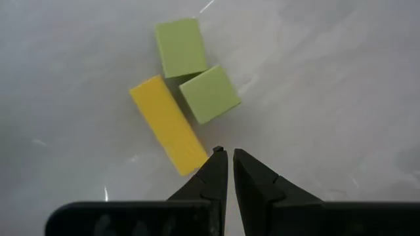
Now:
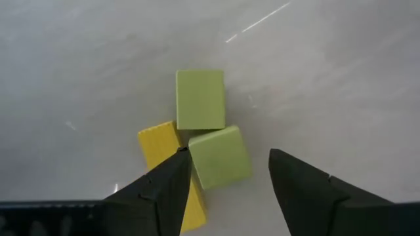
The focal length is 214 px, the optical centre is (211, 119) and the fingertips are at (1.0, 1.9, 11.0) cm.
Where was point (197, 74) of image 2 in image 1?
[174, 24]
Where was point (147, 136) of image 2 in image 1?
[138, 92]
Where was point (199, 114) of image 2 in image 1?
[182, 60]
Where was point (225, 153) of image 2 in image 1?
[213, 88]
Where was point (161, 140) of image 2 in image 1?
[153, 92]
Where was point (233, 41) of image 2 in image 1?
out of view
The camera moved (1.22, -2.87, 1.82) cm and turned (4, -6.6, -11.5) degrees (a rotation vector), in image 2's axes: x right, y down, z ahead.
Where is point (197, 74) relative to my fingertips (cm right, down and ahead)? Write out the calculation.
Match in image 1: (174, 24)
Lens distortion: small
Corrected for the turn = (174, 24) rotated by (-4, 6.6, 11.5) degrees = (217, 39)
Disparity in y = 39 - 74 = -35 px
Pixels from centre = 39 - 119 = -80 px
Depth = (focal length * move down - pixels from centre * move ahead) / disparity = (214 * (-2.87) - (-80) * 1.82) / (-35) = (-614.18 - (-145.6)) / (-35) = -468.58 / (-35) = 13.4 cm
Right of the camera = (x - centre x) * depth / focal length = (197 - 211) * 13.4 / 214 = -0.9 cm
Down from the camera = (y - centre y) * depth / focal length = (74 - 119) * 13.4 / 214 = -2.8 cm
Offset = (right, down, depth) - fingertips = (-0.9, -2.8, 13.4) - (1.0, 1.9, 11.0) = (-1.9, -4.7, 2.4) cm
Between the fingers? no
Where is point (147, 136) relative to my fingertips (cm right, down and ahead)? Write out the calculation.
Match in image 1: (138, 92)
Lens distortion: small
Corrected for the turn = (138, 92) rotated by (-4, 6.6, 11.5) degrees = (170, 97)
Disparity in y = 97 - 136 = -39 px
Pixels from centre = 97 - 119 = -22 px
Depth = (focal length * move down - pixels from centre * move ahead) / disparity = (214 * (-2.87) - (-22) * 1.82) / (-39) = (-614.18 - (-40.04)) / (-39) = -574.14 / (-39) = 14.7 cm
Right of the camera = (x - centre x) * depth / focal length = (147 - 211) * 14.7 / 214 = -4.4 cm
Down from the camera = (y - centre y) * depth / focal length = (136 - 119) * 14.7 / 214 = 1.2 cm
Offset = (right, down, depth) - fingertips = (-4.4, 1.2, 14.7) - (1.0, 1.9, 11.0) = (-5.4, -0.7, 3.7) cm
Between the fingers? no
